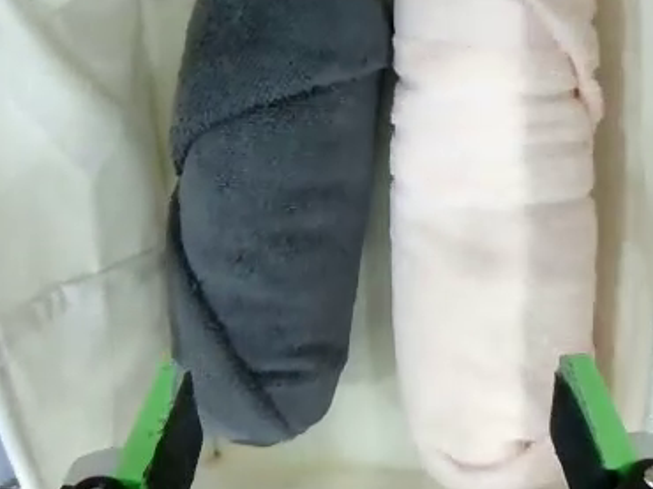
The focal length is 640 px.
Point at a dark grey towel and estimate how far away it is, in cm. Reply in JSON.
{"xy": [290, 29], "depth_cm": 20.2}
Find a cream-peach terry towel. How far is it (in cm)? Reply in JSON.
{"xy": [498, 99], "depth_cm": 19.6}
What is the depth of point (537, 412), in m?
0.22
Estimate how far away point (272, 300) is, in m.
0.24
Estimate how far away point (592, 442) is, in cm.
10.6
